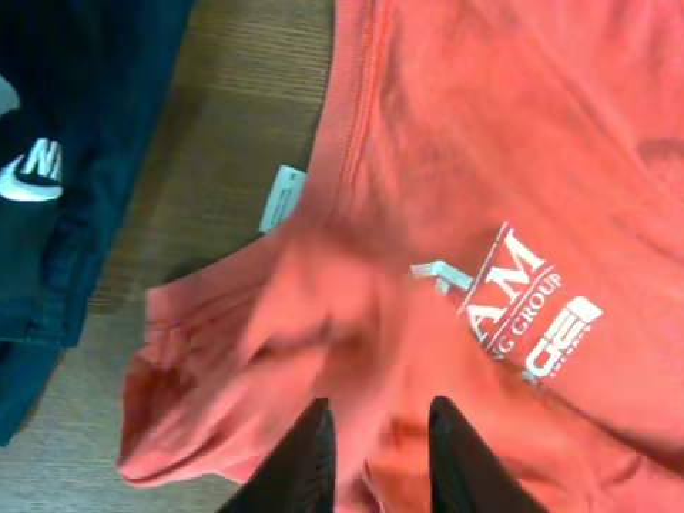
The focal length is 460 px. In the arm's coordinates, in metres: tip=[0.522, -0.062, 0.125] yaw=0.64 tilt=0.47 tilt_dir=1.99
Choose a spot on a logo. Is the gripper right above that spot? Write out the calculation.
Logo: at (37, 190)
Spot straight below the gripper: (354, 332)
Offset right in the image: about -0.118 m
Offset up in the image: about 0.058 m
Image right, in the arm's axes = (cos(yaw), sin(yaw)) = (cos(0.64), sin(0.64)) = (0.802, 0.597)
Image up, in the arm's axes = (-sin(yaw), cos(yaw)) = (-0.597, 0.802)
Move = offset right * image right + offset up * image up = -0.118 * (0.802, 0.597) + 0.058 * (-0.597, 0.802) = (-0.129, -0.024) m
Target = tip + move = (0.522, -0.062) + (-0.129, -0.024) = (0.393, -0.086) m
Distance to move = sqrt((-0.129)^2 + (-0.024)^2) = 0.131 m
Lined up (within 0.02 m)? 0.131 >= 0.02, so no
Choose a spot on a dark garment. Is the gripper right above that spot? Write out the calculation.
Dark garment: at (47, 42)
Spot straight below the gripper: (354, 332)
Offset right in the image: about -0.113 m
Offset up in the image: about 0.110 m
Image right, in the arm's axes = (cos(yaw), sin(yaw)) = (cos(0.64), sin(0.64)) = (0.802, 0.597)
Image up, in the arm's axes = (-sin(yaw), cos(yaw)) = (-0.597, 0.802)
Move = offset right * image right + offset up * image up = -0.113 * (0.802, 0.597) + 0.110 * (-0.597, 0.802) = (-0.156, 0.021) m
Target = tip + move = (0.522, -0.062) + (-0.156, 0.021) = (0.366, -0.041) m
Distance to move = sqrt((-0.156)^2 + 0.021^2) = 0.157 m
Lined up (within 0.02 m)? 0.157 >= 0.02, so no
